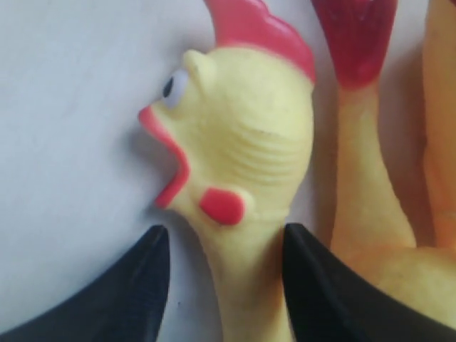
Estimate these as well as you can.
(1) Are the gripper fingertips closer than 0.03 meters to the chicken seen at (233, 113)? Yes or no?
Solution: No
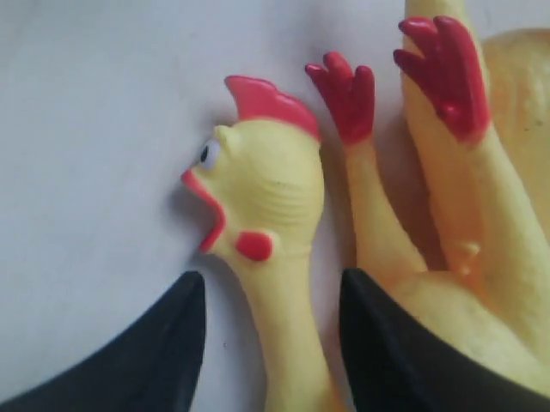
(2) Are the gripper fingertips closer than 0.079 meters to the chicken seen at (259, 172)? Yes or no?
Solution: Yes
